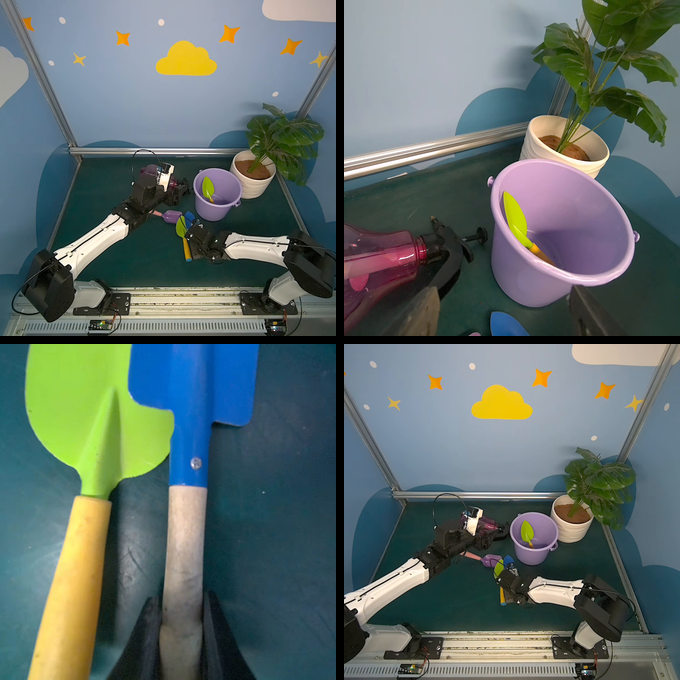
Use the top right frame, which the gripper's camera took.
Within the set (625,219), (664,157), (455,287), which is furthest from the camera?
(664,157)

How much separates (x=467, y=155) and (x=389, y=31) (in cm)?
31.4

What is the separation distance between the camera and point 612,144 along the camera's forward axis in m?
0.650

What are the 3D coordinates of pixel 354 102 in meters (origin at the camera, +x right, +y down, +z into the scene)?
(-0.295, -0.114, 0.349)

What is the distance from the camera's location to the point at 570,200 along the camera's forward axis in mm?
367

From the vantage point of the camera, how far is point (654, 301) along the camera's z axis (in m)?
0.385

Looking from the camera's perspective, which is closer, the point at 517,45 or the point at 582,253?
the point at 582,253

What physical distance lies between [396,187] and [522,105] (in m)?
0.428

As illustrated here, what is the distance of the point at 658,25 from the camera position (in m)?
0.299

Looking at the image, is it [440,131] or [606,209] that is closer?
[606,209]

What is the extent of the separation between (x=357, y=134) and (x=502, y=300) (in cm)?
41.5

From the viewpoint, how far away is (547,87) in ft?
2.128

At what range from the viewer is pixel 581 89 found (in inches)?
14.94

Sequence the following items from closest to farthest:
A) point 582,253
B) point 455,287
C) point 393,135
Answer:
point 455,287 → point 582,253 → point 393,135

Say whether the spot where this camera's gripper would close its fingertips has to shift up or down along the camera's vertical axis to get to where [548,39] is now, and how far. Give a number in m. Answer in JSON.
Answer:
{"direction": "up", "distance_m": 0.287}

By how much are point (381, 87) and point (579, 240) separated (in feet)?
1.547

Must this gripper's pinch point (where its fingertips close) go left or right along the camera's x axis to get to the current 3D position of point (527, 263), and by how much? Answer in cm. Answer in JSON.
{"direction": "right", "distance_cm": 2.1}

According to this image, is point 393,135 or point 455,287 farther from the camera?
point 393,135

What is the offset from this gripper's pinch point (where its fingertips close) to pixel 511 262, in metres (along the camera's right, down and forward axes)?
(0.002, 0.061, 0.152)

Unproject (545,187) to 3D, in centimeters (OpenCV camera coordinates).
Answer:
(6.5, 3.9, 37.3)

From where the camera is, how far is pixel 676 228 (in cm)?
57.3

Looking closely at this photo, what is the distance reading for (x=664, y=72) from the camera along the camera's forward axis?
1.434ft

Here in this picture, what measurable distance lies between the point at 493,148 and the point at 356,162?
1.206 feet

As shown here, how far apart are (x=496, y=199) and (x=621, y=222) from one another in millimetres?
191

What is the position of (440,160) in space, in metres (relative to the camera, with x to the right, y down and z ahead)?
(-0.199, -0.018, 0.519)

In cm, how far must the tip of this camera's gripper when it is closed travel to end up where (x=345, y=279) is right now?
23.1

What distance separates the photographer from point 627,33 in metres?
0.368
